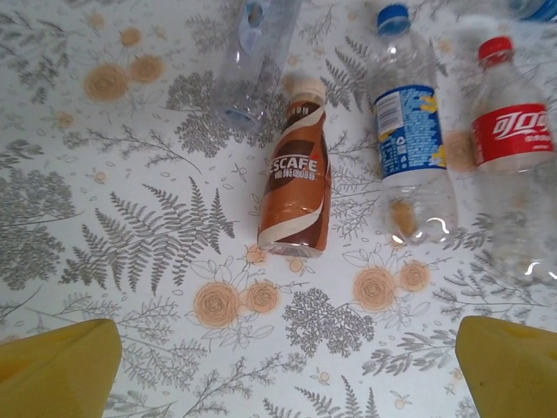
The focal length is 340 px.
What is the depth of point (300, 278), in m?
0.315
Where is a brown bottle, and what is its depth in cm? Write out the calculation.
Position in the image: (296, 178)
Opposite edges: (269, 170), (330, 176)
Size in pixels = √((330 − 269)² + (176 − 170)²) = 61 px
True size ≈ 5.1 cm
Depth = focal length × true size / size in pixels = 340 × 5.1 / 61 = 28.4 cm
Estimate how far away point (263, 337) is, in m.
0.303
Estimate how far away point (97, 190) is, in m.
0.311
